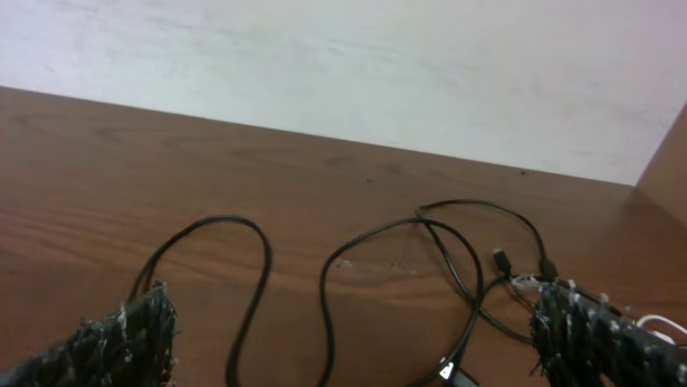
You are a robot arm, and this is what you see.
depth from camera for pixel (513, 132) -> 59.5 cm
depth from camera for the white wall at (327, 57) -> 53.9 cm
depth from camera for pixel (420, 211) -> 45.9 cm
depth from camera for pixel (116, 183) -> 40.8 cm
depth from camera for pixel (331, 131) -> 60.1 cm
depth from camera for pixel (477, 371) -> 27.9 cm
